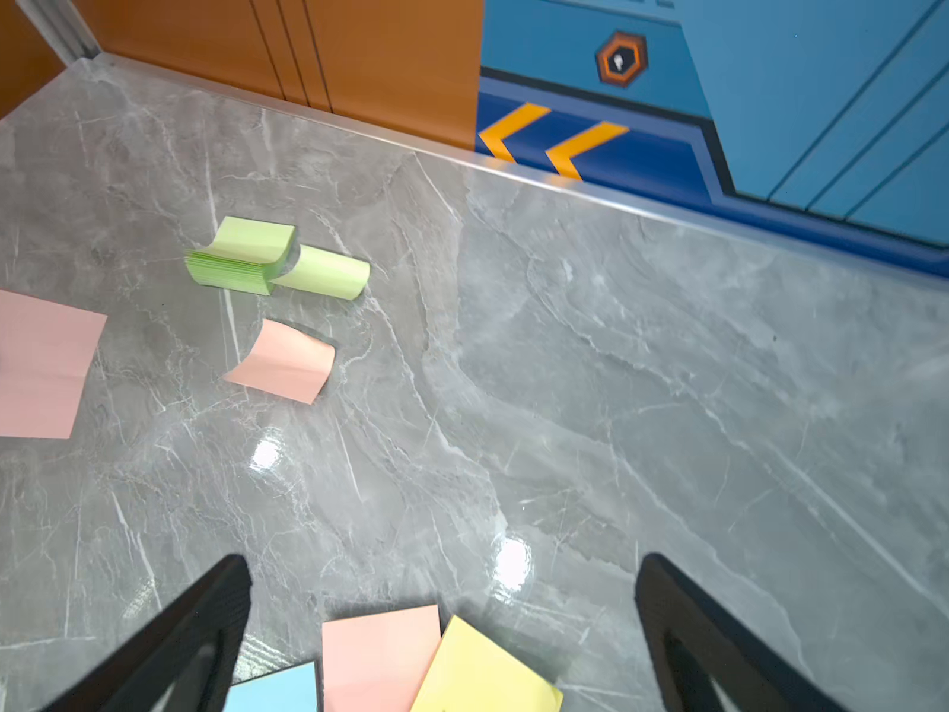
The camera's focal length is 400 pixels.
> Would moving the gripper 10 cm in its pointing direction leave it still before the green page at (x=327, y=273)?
yes
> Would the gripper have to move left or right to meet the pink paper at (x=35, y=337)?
left
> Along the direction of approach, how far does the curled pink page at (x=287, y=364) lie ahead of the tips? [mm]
247 mm
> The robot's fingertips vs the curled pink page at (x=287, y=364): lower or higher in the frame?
lower
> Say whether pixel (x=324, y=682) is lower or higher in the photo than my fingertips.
lower
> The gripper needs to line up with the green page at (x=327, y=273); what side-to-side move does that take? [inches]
left: 5 in
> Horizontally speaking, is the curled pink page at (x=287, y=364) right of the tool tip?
no
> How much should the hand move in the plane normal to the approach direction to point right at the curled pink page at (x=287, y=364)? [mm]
left: 141 mm; down: 83 mm
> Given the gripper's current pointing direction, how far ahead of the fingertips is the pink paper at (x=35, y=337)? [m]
0.15 m
